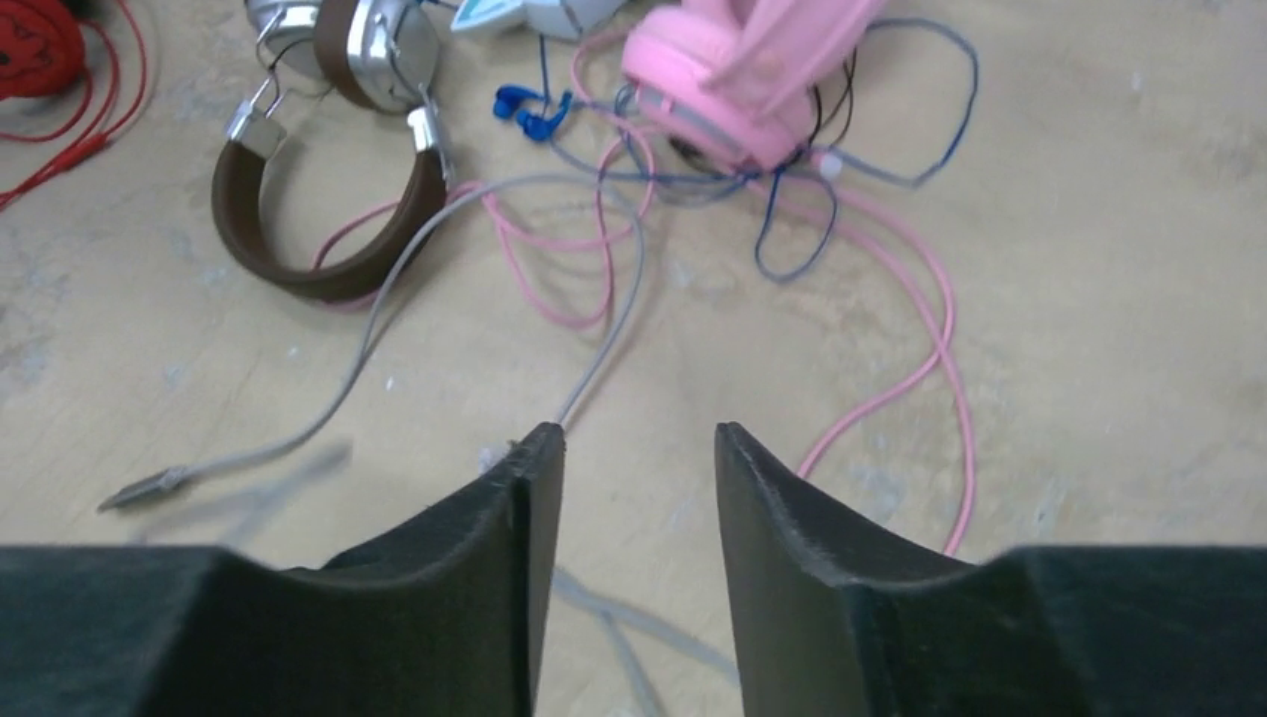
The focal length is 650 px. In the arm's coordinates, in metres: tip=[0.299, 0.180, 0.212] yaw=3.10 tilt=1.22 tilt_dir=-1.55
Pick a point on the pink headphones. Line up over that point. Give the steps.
Pink headphones: pixel (746, 60)
Where the gripper would land: (706, 518)
Offset right in the image ≈ 0.032 m
Offset up in the image ≈ 0.168 m
Image right, in the arm's axes = (cos(yaw), sin(yaw)) = (cos(3.10), sin(3.10)) = (-0.999, 0.042)
Image up, in the arm's axes = (-sin(yaw), cos(yaw)) = (-0.042, -0.999)
Move = offset right · image right + offset up · image up = 0.032 · (-0.999, 0.042) + 0.168 · (-0.042, -0.999) = (-0.039, -0.166) m
Target = tip + move = (0.299, 0.180) + (-0.039, -0.166) = (0.260, 0.014) m
Length of the move = √((-0.039)² + (-0.166)²) = 0.171 m
Lined up already (within 0.02 m)? 0.171 ≥ 0.02, so no
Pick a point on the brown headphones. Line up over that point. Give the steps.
Brown headphones: pixel (354, 44)
Where the gripper would land: (706, 518)
Offset right in the image ≈ -0.191 m
Offset up in the image ≈ 0.265 m
Image right, in the arm's axes = (cos(yaw), sin(yaw)) = (cos(3.10), sin(3.10)) = (-0.999, 0.042)
Image up, in the arm's axes = (-sin(yaw), cos(yaw)) = (-0.042, -0.999)
Move = offset right · image right + offset up · image up = -0.191 · (-0.999, 0.042) + 0.265 · (-0.042, -0.999) = (0.180, -0.273) m
Target = tip + move = (0.299, 0.180) + (0.180, -0.273) = (0.479, -0.093) m
Length of the move = √(0.180² + (-0.273)²) = 0.327 m
Lined up already (within 0.02 m)? 0.327 ≥ 0.02, so no
